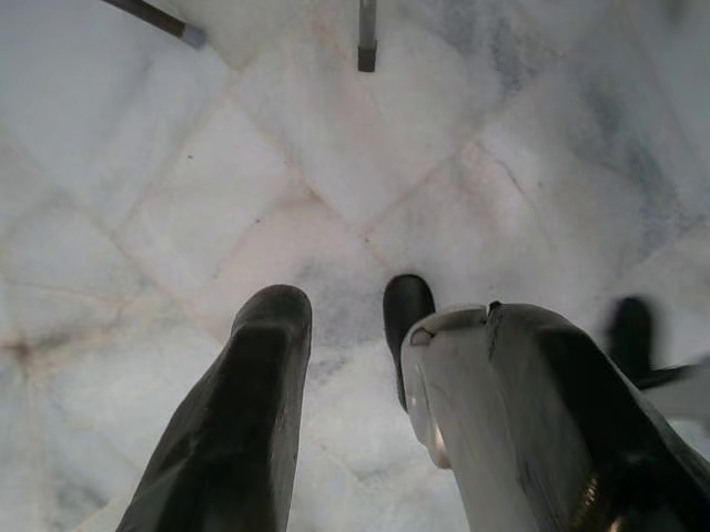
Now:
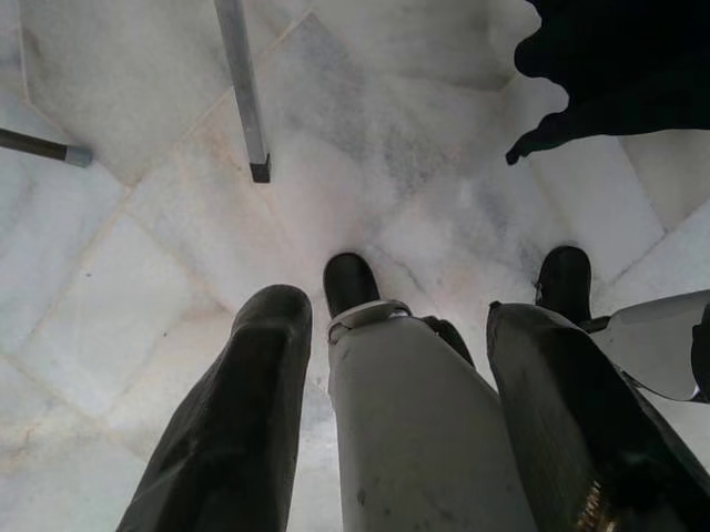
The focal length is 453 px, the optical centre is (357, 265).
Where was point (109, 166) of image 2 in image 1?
[219, 50]
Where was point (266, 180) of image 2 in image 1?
[371, 69]
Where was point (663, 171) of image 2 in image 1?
out of view
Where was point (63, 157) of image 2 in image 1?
[180, 34]
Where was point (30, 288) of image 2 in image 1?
[135, 167]
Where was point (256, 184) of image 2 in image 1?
[361, 73]
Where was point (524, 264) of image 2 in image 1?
[632, 169]
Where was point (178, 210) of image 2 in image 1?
[281, 95]
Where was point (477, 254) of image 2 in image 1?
[582, 157]
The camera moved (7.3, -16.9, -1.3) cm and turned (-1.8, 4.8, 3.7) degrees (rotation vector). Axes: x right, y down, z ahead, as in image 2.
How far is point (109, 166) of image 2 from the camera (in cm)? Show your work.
Match in image 1: (219, 50)
Lens distortion: small
Without the rotation = (219, 50) rotated by (1.8, -4.8, -3.7) degrees = (159, 36)
Disparity in y = 36 - 166 = -130 px
Pixels from centre = 36 - 265 = -229 px
Depth = (focal length * move down - pixels from centre * move ahead) / disparity = (453 * (-16.9) - (-229) * (-1.3)) / (-130) = (-7655.7 - 297.7) / (-130) = -7953.4 / (-130) = 61.2 cm
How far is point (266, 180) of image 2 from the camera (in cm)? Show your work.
Match in image 1: (371, 69)
Lens distortion: small
Without the rotation = (371, 69) rotated by (1.8, -4.8, -3.7) degrees = (320, 52)
Disparity in y = 52 - 180 = -128 px
Pixels from centre = 52 - 265 = -213 px
Depth = (focal length * move down - pixels from centre * move ahead) / disparity = (453 * (-16.9) - (-213) * (-1.3)) / (-128) = (-7655.7 - 276.9) / (-128) = -7932.6 / (-128) = 62.0 cm
